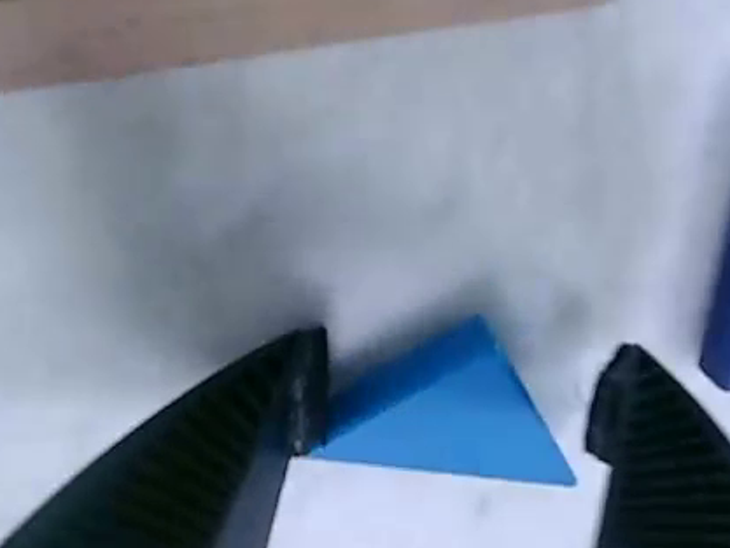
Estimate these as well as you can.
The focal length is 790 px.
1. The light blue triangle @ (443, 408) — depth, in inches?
~4.5 in
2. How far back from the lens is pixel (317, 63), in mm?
~90 mm
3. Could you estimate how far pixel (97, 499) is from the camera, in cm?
~8.8 cm
